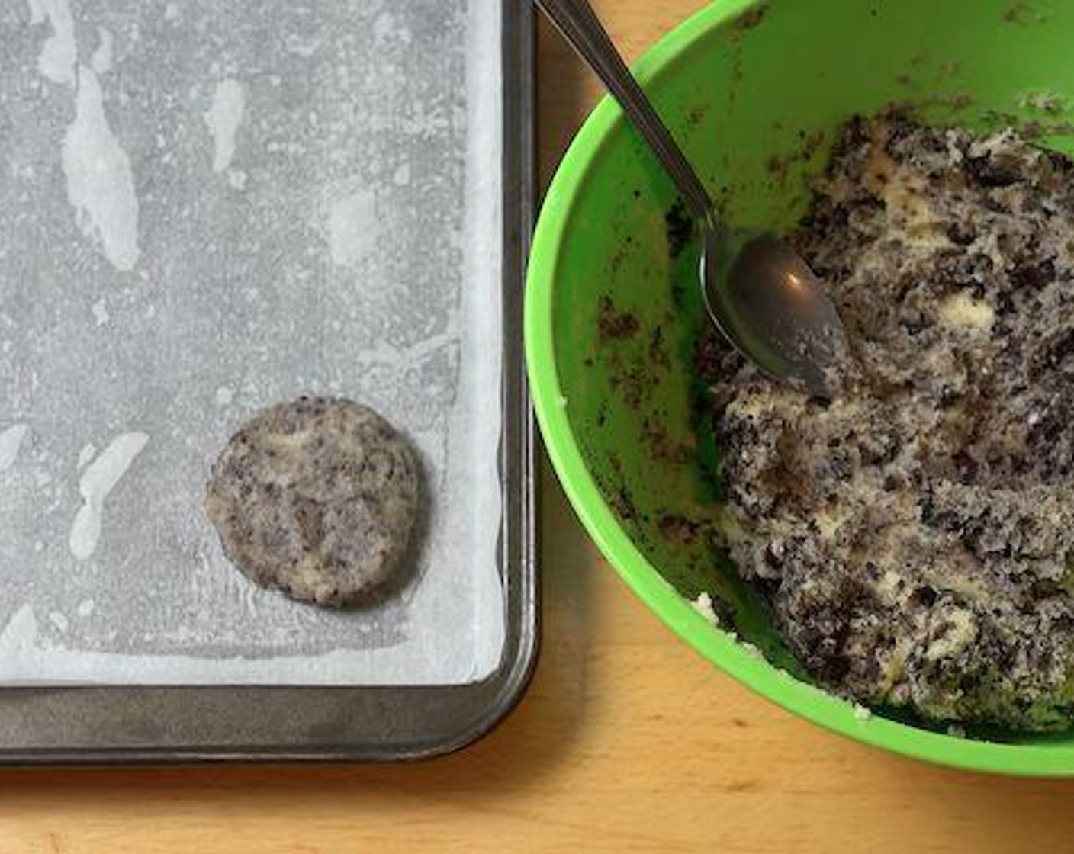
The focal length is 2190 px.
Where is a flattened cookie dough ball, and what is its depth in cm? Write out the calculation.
Location: (315, 501)
Endpoints: (218, 460), (409, 537)
Size in pixels = √((409 − 218)² + (537 − 460)²) = 206 px
Real size ≈ 6.3 cm
Distance from the camera = focal length × real size / size in pixels = 2190 × 6.3 / 206 = 67.0 cm
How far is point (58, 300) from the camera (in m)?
0.704
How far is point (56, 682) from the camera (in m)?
0.657
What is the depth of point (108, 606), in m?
0.671
